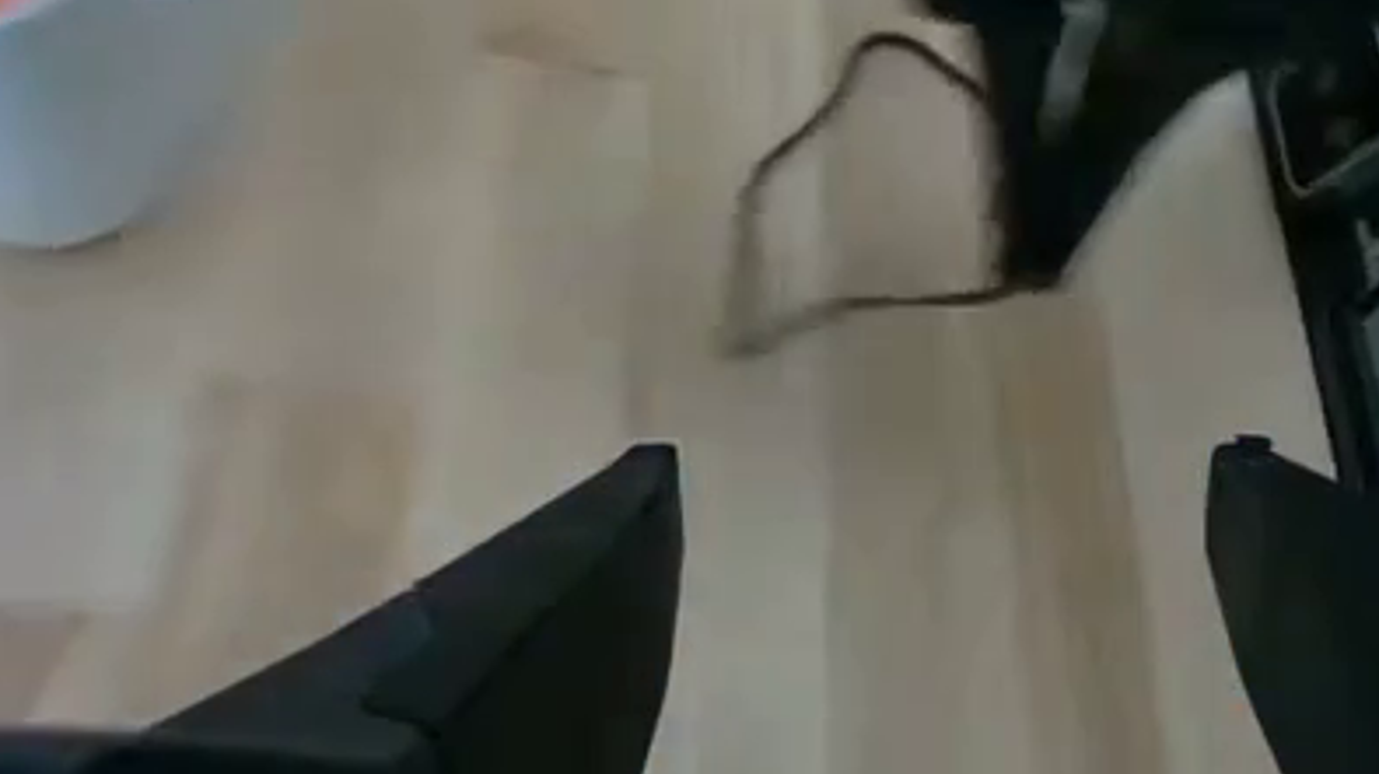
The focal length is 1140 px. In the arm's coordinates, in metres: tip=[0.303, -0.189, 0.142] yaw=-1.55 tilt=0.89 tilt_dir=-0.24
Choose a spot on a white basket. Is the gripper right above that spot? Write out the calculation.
White basket: at (15, 124)
Where the gripper would land: (678, 714)
Gap right in the picture ≈ -0.131 m
Gap up in the picture ≈ 0.083 m
Picture right, in the arm's axes = (cos(yaw), sin(yaw)) = (cos(-1.55), sin(-1.55)) = (0.021, -1.000)
Picture up, in the arm's axes = (-sin(yaw), cos(yaw)) = (1.000, 0.021)
Move = gap right * picture right + gap up * picture up = -0.131 * (0.021, -1.000) + 0.083 * (1.000, 0.021) = (0.080, 0.133) m
Target = tip + move = (0.303, -0.189) + (0.080, 0.133) = (0.383, -0.056) m
Distance to move = sqrt(0.080^2 + 0.133^2) = 0.155 m
Lined up (within 0.02 m)? 0.155 >= 0.02, so no
